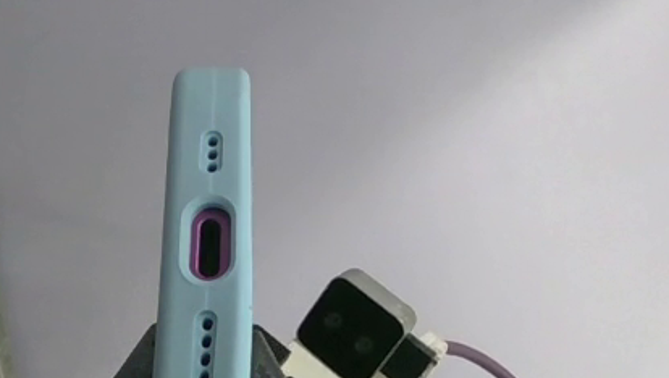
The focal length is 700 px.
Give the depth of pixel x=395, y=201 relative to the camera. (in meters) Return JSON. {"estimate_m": 0.833}
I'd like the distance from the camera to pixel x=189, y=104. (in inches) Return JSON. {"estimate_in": 4.3}
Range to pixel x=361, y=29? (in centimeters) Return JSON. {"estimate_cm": 86.1}
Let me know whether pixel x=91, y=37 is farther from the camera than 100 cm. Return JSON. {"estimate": false}
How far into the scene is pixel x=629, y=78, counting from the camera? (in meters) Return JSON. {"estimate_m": 0.869}
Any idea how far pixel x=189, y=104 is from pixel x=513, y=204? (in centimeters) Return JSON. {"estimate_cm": 76.6}
